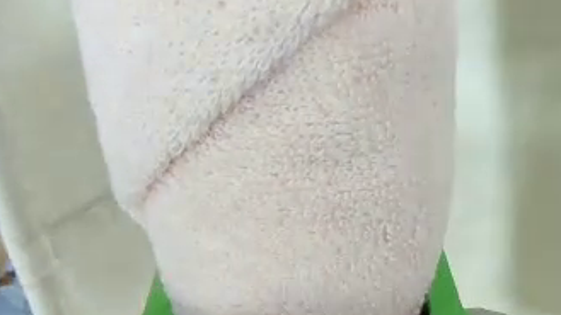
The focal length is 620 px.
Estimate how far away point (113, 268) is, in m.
0.222
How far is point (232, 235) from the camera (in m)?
0.103
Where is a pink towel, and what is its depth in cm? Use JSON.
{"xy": [263, 97], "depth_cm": 9.4}
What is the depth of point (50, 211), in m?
0.198
